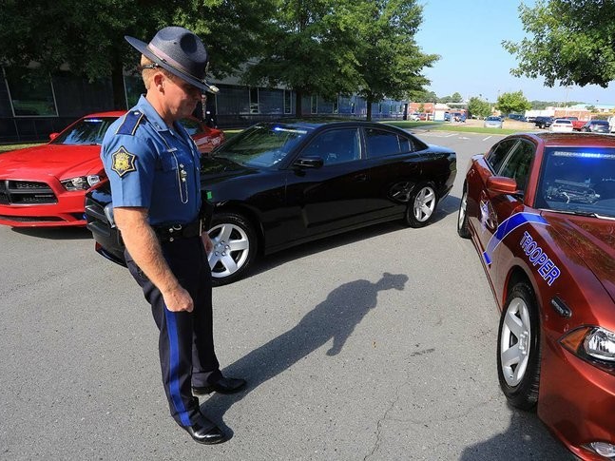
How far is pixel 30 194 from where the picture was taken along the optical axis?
15.9 feet

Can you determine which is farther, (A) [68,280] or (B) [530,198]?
(A) [68,280]

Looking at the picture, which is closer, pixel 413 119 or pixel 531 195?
pixel 531 195

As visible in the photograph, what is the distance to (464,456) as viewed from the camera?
2.04 m

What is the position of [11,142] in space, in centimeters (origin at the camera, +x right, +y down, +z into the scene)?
(-1223, -366, 1732)

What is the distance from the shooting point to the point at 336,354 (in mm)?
2883

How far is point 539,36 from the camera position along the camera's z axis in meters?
15.3

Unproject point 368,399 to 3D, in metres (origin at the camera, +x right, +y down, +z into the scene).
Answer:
(0.37, 1.02, 2.43)

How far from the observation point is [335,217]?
467 centimetres

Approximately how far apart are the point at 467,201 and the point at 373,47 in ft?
86.9

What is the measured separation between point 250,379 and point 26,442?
1.19m

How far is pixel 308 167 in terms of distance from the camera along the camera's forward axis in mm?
4162

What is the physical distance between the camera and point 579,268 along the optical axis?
6.47ft

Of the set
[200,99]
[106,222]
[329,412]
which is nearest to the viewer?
[200,99]

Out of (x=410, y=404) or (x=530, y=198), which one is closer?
(x=410, y=404)

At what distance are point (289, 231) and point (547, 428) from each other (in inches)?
114

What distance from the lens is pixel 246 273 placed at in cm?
419

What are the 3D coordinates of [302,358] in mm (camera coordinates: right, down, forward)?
(-31, 891, 2827)

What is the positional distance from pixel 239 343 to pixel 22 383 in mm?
1345

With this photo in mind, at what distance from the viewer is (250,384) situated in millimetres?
2585

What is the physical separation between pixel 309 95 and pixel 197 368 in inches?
928

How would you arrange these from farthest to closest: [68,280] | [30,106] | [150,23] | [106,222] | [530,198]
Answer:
[30,106] → [150,23] → [68,280] → [106,222] → [530,198]

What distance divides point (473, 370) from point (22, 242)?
524 cm
